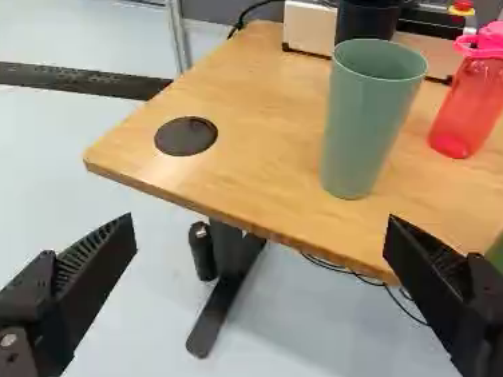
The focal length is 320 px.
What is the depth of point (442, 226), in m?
0.36
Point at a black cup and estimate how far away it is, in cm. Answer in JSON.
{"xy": [367, 18], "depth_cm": 42.7}
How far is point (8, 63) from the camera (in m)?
2.14
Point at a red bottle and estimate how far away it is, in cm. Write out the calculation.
Position in the image: (474, 107)
Edges: (455, 157), (500, 20)
Size in pixels = √((500 - 455)² + (157 - 20)²) = 144 px
Real size ≈ 17.6 cm
Distance = focal length × real size / size in pixels = 320 × 17.6 / 144 = 39.1 cm
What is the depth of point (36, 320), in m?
0.11
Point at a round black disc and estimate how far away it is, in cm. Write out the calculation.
Position in the image: (186, 137)
Edges: (154, 137), (217, 137)
Size in pixels = 217 - 154 = 63 px
Real size ≈ 9.4 cm
Distance = focal length × real size / size in pixels = 320 × 9.4 / 63 = 47.7 cm
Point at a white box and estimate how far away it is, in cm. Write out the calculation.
Position in the image: (311, 26)
Edges: (304, 52), (312, 3)
Size in pixels = √((312 - 304)² + (52 - 3)²) = 50 px
Real size ≈ 9.7 cm
Distance = focal length × real size / size in pixels = 320 × 9.7 / 50 = 62.1 cm
